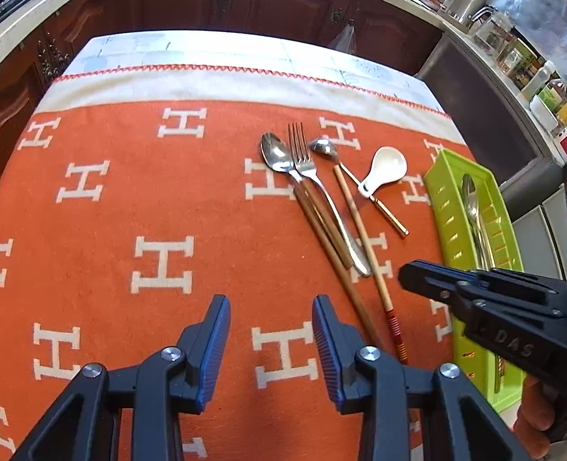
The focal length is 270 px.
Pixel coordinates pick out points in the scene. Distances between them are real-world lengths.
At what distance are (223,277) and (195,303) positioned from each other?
0.029 metres

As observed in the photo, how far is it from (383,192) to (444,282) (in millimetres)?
155

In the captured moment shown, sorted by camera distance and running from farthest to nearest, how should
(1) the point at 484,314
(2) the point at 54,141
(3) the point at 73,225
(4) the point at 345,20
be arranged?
(4) the point at 345,20 > (2) the point at 54,141 > (3) the point at 73,225 > (1) the point at 484,314

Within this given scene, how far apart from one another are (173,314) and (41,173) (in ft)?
0.637

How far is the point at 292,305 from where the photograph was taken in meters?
0.204

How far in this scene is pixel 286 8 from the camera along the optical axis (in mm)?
655

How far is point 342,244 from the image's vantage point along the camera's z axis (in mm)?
230

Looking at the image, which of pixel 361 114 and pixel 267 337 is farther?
pixel 361 114

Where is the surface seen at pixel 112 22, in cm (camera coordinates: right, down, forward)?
(-49.3, -61.3, 50.8)

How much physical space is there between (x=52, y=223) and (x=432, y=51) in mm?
1235

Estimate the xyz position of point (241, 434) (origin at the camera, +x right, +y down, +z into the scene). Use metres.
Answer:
(-0.027, 0.142, 0.151)

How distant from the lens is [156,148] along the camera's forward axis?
9.08 inches

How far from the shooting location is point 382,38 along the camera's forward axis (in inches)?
30.53

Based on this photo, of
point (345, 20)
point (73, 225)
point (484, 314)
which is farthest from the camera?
point (345, 20)

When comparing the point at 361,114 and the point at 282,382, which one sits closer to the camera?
the point at 282,382

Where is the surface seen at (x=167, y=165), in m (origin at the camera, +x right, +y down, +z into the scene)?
(-0.103, -0.058, 0.227)

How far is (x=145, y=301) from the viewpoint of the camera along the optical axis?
0.175 m

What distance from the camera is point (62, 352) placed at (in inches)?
5.38

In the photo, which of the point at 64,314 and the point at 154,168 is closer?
the point at 64,314

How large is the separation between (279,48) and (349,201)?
30.1 centimetres

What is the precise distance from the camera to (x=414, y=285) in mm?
163

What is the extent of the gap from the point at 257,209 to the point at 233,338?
0.353ft

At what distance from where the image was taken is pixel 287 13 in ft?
2.200
